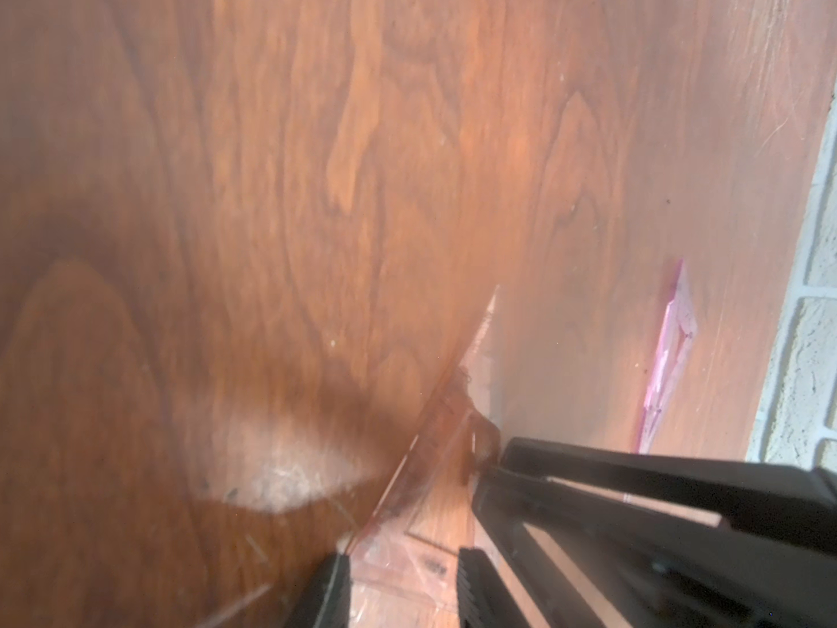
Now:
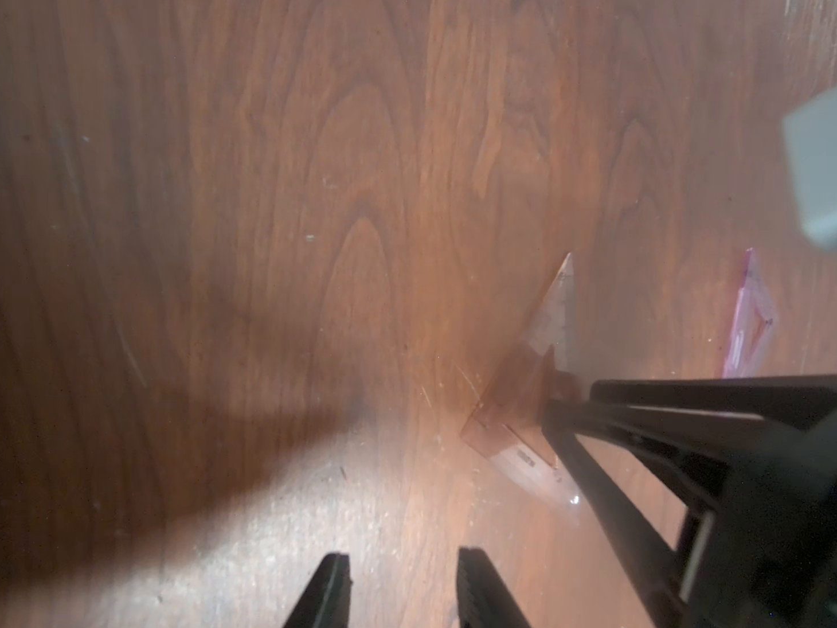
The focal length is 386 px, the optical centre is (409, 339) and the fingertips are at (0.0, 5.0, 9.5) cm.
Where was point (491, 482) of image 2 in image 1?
[383, 615]
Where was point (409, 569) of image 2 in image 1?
out of view
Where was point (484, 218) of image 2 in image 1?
[351, 243]
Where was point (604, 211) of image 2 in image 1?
[534, 222]
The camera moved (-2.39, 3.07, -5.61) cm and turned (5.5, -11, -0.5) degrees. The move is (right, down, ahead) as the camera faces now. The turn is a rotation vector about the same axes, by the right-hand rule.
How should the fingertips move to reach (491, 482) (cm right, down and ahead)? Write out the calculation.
Match in image 1: (383, 615)
Lens distortion: small
Corrected for the turn = (383, 615) rotated by (-5.5, 11, 0.5) degrees = (456, 677)
Shift in y = 677 - 482 = 195 px
Pixels from centre = 677 - 339 = 338 px
Depth = (focal length × move down - pixels from centre × move ahead) / shift = (386 × 3.07 - 338 × (-5.61)) / 195 = (1185.02 - (-1896.18)) / 195 = 3081.2 / 195 = 15.8 cm
Right of the camera ≈ 3.4 cm
Down from the camera ≈ 5.5 cm
Offset = (right, down, depth) - fingertips = (3.4, 5.5, 15.8) - (0.0, 5.0, 9.5) = (3.4, 0.5, 6.3) cm
Between the fingers? no
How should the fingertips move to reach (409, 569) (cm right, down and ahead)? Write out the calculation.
Match in image 1: out of view, so can't triangulate
Depth by eye ≈ 14.4 cm
Right of the camera ≈ 0.0 cm
Down from the camera ≈ 8.0 cm
Offset = (right, down, depth) - fingertips = (0.0, 8.0, 14.4) - (0.0, 5.0, 9.5) = (0.0, 3.0, 4.9) cm
Between the fingers? no
